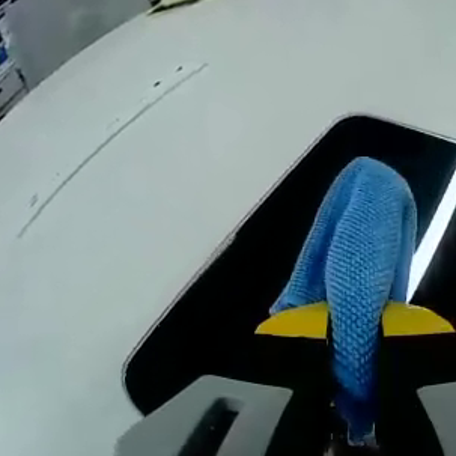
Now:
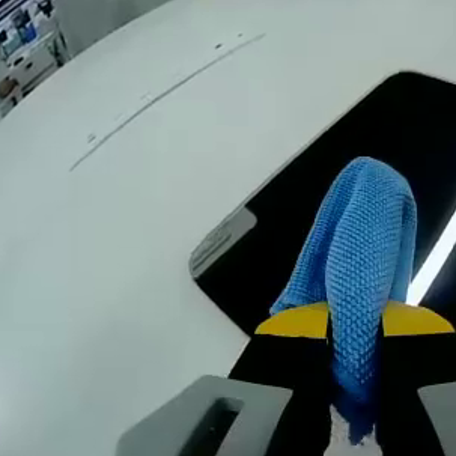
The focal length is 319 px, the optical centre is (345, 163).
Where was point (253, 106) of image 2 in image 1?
[187, 163]
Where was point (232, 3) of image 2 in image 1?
[184, 24]
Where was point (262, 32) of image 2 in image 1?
[207, 61]
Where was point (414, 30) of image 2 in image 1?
[372, 50]
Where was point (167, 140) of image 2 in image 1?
[103, 206]
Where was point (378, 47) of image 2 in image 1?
[329, 76]
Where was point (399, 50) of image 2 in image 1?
[353, 78]
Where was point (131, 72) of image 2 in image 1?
[78, 113]
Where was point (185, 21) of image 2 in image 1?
[136, 48]
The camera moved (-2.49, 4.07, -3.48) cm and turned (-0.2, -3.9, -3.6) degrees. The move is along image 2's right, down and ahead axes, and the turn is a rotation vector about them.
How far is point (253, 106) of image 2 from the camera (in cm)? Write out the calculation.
In image 1: (187, 163)
Lens distortion: too large to triangulate
Estimated depth ≈ 26.0 cm
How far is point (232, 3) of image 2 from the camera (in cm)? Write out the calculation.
In image 1: (184, 24)
Lens distortion: too large to triangulate
Estimated depth ≈ 54.6 cm
